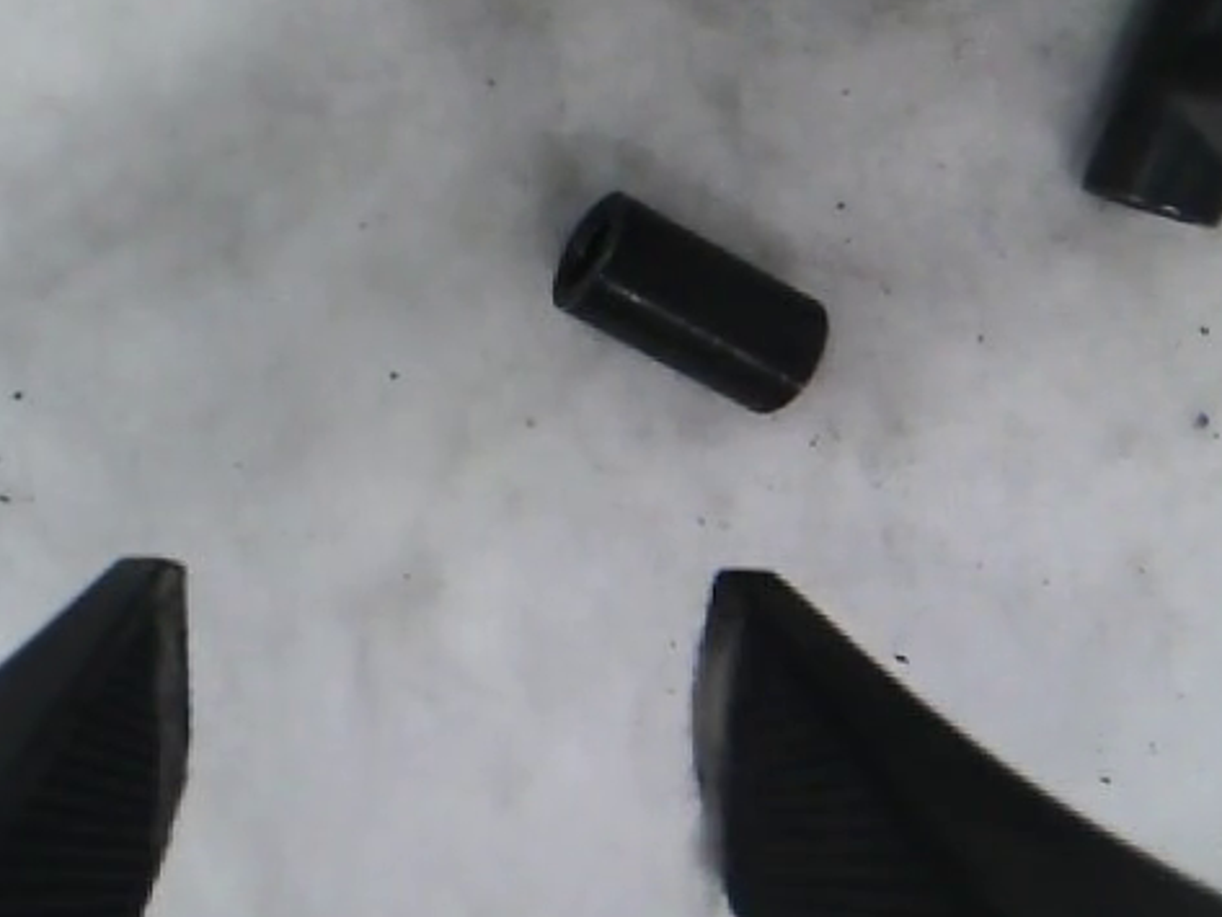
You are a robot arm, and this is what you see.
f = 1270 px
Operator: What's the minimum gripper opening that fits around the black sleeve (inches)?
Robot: 0.7 inches
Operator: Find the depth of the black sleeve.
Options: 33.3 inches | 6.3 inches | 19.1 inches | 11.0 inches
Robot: 6.3 inches
